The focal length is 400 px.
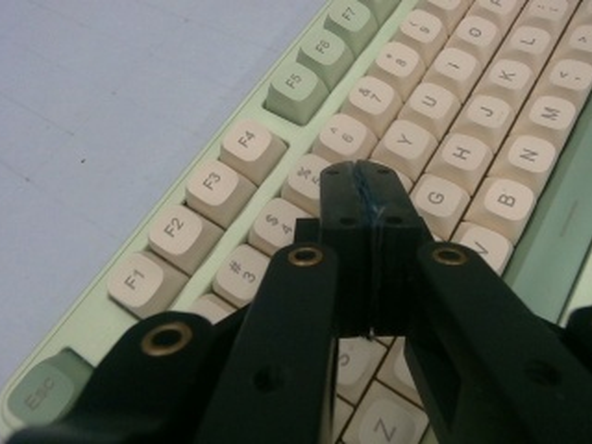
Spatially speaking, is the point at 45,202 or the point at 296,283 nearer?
the point at 296,283

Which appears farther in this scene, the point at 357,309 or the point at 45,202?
the point at 45,202

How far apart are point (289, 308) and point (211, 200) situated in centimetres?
7.3

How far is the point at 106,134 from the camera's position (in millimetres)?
209

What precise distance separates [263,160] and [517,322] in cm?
9.8

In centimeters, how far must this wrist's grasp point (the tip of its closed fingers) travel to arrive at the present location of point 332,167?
2.4

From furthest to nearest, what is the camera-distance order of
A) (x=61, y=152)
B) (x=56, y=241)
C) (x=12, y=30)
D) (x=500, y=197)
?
(x=12, y=30) → (x=61, y=152) → (x=56, y=241) → (x=500, y=197)

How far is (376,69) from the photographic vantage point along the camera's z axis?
145mm

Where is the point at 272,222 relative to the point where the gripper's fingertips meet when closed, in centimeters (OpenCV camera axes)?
(-2.2, 0.5, 2.0)

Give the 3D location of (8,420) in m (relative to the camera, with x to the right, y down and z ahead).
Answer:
(-0.083, 0.058, 0.124)

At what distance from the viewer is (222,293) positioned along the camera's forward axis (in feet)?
0.402

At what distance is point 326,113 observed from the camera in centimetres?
14.8

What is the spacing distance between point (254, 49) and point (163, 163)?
78 millimetres

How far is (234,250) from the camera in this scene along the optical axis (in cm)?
12.5

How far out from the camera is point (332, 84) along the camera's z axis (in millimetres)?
151

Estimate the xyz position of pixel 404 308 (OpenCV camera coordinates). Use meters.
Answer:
(0.024, 0.019, 0.088)

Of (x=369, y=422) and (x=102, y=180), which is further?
(x=102, y=180)

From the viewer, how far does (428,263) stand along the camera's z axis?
2.95 inches

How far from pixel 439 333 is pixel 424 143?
8.2cm

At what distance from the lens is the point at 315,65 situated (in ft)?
0.488

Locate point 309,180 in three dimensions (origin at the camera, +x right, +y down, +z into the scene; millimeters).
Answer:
(5, -13, 130)

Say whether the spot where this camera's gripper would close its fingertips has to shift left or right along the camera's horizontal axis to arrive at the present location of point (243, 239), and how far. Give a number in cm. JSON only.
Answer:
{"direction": "left", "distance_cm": 3.1}

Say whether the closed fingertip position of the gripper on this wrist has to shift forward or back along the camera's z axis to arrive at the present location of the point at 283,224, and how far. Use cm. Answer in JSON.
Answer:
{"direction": "forward", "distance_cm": 1.9}

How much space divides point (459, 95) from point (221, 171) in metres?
0.089

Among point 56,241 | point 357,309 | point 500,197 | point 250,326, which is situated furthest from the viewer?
point 56,241

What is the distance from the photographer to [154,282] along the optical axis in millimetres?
124

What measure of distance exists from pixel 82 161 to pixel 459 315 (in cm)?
19.8
